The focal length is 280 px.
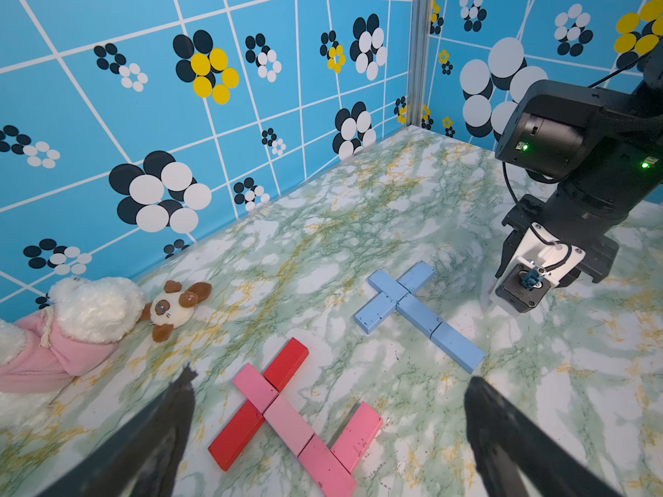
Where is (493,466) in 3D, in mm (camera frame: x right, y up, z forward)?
(47, -59, 85)

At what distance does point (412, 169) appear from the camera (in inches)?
27.22

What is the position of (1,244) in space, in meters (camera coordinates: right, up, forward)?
(-0.511, 0.006, 0.417)

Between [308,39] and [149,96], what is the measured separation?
342mm

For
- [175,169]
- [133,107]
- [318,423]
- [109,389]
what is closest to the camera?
[318,423]

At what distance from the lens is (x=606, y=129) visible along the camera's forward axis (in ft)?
0.741

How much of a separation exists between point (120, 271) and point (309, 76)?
22.24 inches

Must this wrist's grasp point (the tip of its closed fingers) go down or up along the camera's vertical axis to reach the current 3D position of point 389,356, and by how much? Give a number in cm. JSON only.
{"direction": "down", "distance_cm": 9.3}

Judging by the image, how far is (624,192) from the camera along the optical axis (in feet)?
0.801

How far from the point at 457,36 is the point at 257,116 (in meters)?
0.557

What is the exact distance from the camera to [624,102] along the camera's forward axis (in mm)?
227

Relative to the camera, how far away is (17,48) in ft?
1.098

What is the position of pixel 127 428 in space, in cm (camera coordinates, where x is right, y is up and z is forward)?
(-5.1, -4.2, 7.0)

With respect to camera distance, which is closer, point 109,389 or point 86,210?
point 109,389

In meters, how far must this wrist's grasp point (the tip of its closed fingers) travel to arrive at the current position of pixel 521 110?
0.285

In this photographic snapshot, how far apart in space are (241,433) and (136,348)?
0.229m

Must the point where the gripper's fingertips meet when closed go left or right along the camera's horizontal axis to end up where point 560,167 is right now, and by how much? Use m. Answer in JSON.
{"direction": "right", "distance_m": 0.210}

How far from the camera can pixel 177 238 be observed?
0.598 meters

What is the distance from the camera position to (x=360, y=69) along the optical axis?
0.705 m

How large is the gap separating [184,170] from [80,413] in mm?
395

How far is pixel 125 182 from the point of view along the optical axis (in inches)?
19.18

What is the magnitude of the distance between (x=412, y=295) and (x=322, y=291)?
145 millimetres

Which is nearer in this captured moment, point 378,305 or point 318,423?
point 318,423

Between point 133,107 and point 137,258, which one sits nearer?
point 133,107

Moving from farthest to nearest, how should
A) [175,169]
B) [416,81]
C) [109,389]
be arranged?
[416,81], [175,169], [109,389]

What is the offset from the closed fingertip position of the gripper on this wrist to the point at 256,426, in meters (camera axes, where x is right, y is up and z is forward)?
(-0.088, -0.154, 0.245)

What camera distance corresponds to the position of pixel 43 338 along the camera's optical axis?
0.333 metres
